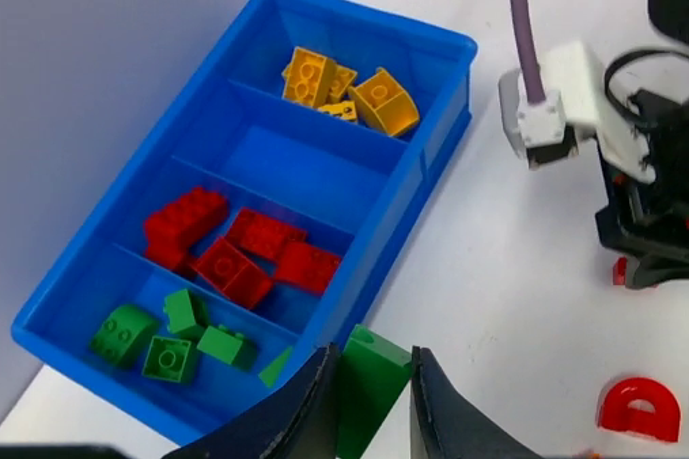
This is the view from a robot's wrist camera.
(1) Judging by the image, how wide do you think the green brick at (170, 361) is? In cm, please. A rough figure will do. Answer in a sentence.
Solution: The green brick at (170, 361) measures 4 centimetres across.
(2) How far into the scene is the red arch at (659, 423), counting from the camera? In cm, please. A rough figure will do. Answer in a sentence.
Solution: The red arch at (659, 423) lies at roughly 35 centimetres from the camera.
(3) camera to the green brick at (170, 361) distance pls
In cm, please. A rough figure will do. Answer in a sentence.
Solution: Relative to the camera, the green brick at (170, 361) sits at a depth of 41 centimetres.
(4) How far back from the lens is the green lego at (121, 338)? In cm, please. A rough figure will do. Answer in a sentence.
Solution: From the viewpoint of this photo, the green lego at (121, 338) is 41 centimetres away.
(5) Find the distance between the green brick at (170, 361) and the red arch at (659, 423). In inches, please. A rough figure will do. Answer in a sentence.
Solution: The estimated distance from the red arch at (659, 423) to the green brick at (170, 361) is 14 inches.
